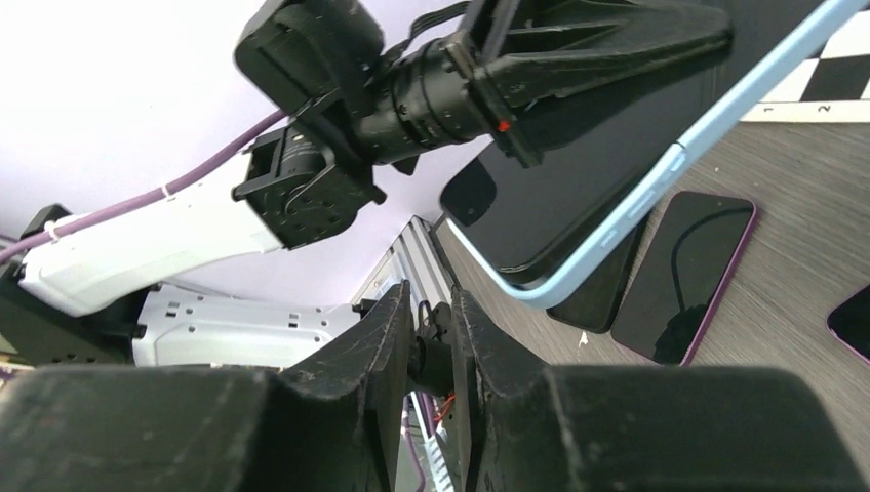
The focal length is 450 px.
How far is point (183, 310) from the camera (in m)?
0.390
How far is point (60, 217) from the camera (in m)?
0.347
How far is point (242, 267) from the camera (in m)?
0.726
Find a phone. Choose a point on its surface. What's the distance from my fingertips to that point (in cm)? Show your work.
Where the fingertips would meet: pixel (428, 297), depth ≈ 14.9 cm
Phone: pixel (702, 235), depth ≈ 35.9 cm
Ahead = object depth − fingertip depth = 35.9 − 14.9 = 21.0 cm
Right of the fingertips ≈ 21.9 cm
Down from the fingertips ≈ -2.7 cm
Distance = √(ahead² + right² + down²) = √(21.0² + 21.9² + (-2.7)²) = 30.5 cm
